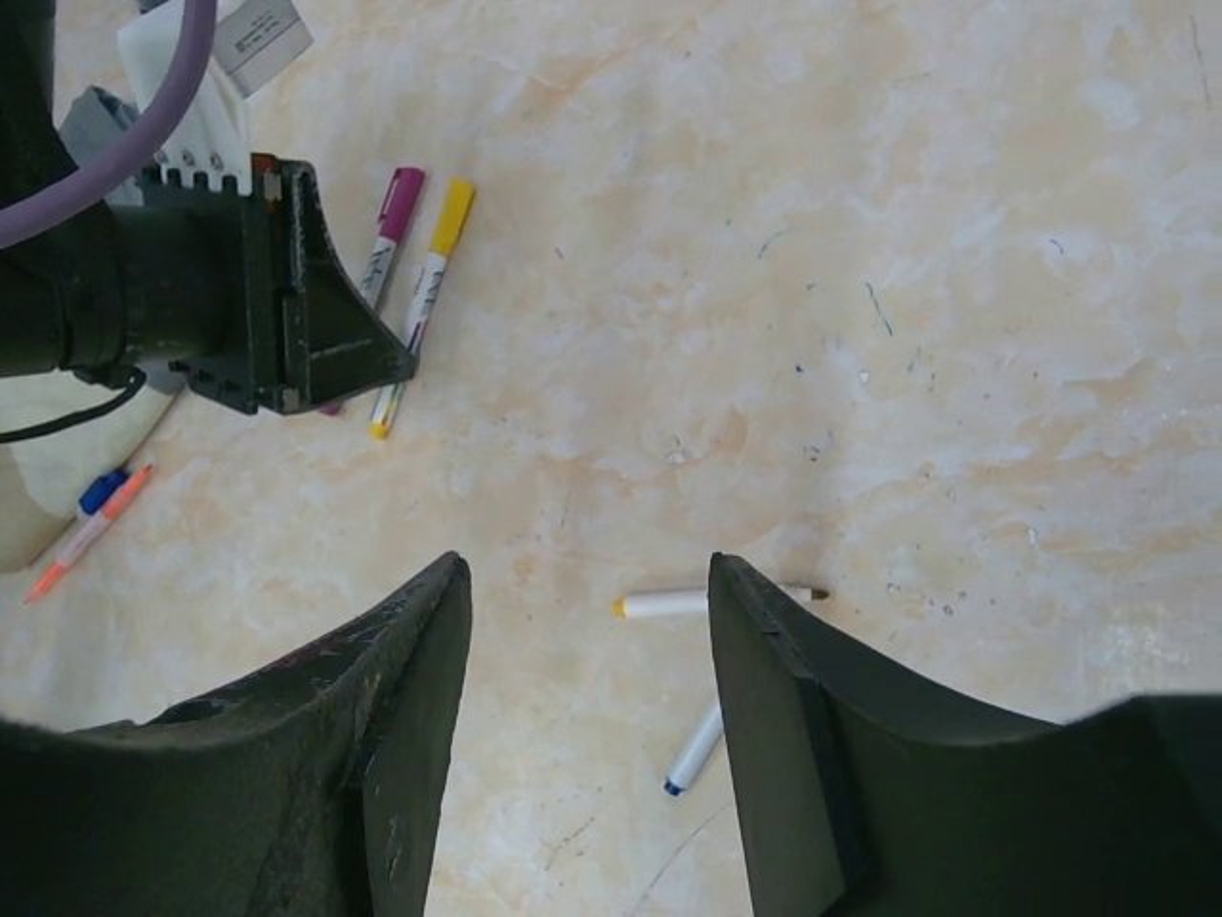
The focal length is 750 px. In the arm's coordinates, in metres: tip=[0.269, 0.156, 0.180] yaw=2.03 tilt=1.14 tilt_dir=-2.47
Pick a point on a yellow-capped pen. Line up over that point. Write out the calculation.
Yellow-capped pen: pixel (461, 195)
Spot straight below the gripper: (768, 600)
Error right in the picture: about -0.145 m
Error up in the picture: about 0.206 m
Picture right, in the arm's axes = (cos(yaw), sin(yaw)) = (cos(2.03), sin(2.03)) = (-0.443, 0.896)
Picture up, in the arm's axes = (-sin(yaw), cos(yaw)) = (-0.896, -0.443)
Move = error right * picture right + error up * picture up = -0.145 * (-0.443, 0.896) + 0.206 * (-0.896, -0.443) = (-0.120, -0.221) m
Target = tip + move = (0.269, 0.156) + (-0.120, -0.221) = (0.149, -0.065) m
Length of the move = sqrt((-0.120)^2 + (-0.221)^2) = 0.251 m
Already lined up (within 0.02 m)? 0.251 >= 0.02, so no
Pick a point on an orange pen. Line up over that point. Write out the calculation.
Orange pen: pixel (134, 486)
Spot straight below the gripper: (768, 600)
Error right in the picture: about -0.384 m
Error up in the picture: about 0.073 m
Picture right, in the arm's axes = (cos(yaw), sin(yaw)) = (cos(2.03), sin(2.03)) = (-0.443, 0.896)
Picture up, in the arm's axes = (-sin(yaw), cos(yaw)) = (-0.896, -0.443)
Move = error right * picture right + error up * picture up = -0.384 * (-0.443, 0.896) + 0.073 * (-0.896, -0.443) = (0.105, -0.376) m
Target = tip + move = (0.269, 0.156) + (0.105, -0.376) = (0.374, -0.220) m
Length of the move = sqrt(0.105^2 + (-0.376)^2) = 0.390 m
Already lined up (within 0.02 m)? 0.390 >= 0.02, so no
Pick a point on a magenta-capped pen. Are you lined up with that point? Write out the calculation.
Magenta-capped pen: pixel (401, 199)
Spot straight below the gripper: (768, 600)
Error right in the picture: about -0.182 m
Error up in the picture: about 0.212 m
Picture right, in the arm's axes = (cos(yaw), sin(yaw)) = (cos(2.03), sin(2.03)) = (-0.443, 0.896)
Picture up, in the arm's axes = (-sin(yaw), cos(yaw)) = (-0.896, -0.443)
Move = error right * picture right + error up * picture up = -0.182 * (-0.443, 0.896) + 0.212 * (-0.896, -0.443) = (-0.109, -0.257) m
Target = tip + move = (0.269, 0.156) + (-0.109, -0.257) = (0.160, -0.101) m
Length of the move = sqrt((-0.109)^2 + (-0.257)^2) = 0.279 m
Lined up (within 0.02 m)? 0.279 >= 0.02, so no
